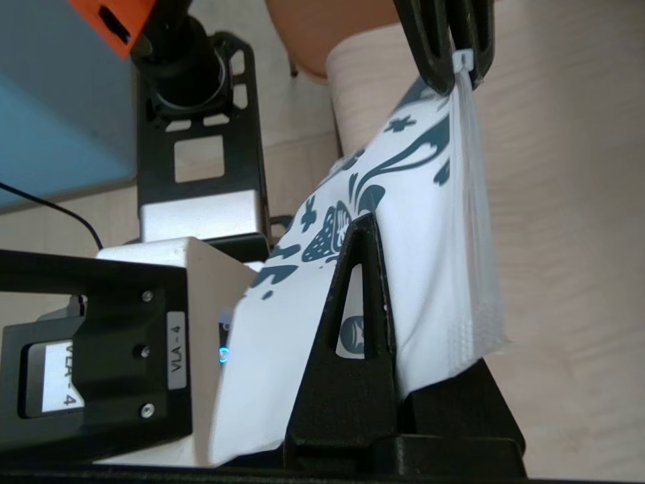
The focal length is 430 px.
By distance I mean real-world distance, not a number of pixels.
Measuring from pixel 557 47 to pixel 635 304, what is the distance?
0.772 ft

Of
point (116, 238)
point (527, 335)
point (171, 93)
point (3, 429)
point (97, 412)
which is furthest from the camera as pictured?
point (116, 238)

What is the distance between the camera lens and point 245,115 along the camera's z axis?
0.554 meters

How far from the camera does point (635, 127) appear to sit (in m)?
0.352

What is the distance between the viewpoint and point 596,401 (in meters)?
0.306

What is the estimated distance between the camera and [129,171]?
1324mm

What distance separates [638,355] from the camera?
30.9cm

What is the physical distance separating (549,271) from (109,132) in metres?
1.177

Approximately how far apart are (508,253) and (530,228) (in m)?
0.028

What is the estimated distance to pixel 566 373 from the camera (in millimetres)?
314

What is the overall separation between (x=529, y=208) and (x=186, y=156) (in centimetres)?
41.0

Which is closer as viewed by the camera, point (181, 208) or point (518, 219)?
point (518, 219)

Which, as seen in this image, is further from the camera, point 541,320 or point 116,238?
point 116,238

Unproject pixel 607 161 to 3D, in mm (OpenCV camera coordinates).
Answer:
(239, -67, 349)

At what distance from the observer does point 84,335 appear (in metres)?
0.236

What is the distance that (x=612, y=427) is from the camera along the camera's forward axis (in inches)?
11.83

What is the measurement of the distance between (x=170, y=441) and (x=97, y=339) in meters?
0.066

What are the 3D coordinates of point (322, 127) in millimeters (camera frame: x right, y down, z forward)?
(1, -350, 1321)

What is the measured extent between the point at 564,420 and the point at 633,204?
18.1 centimetres

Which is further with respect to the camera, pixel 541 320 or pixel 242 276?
pixel 242 276

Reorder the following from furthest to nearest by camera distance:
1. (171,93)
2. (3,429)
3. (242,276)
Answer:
(171,93) > (3,429) > (242,276)

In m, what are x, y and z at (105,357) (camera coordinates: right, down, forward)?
(-0.113, 0.060, 0.230)

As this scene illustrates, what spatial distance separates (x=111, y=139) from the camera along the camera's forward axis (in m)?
1.190
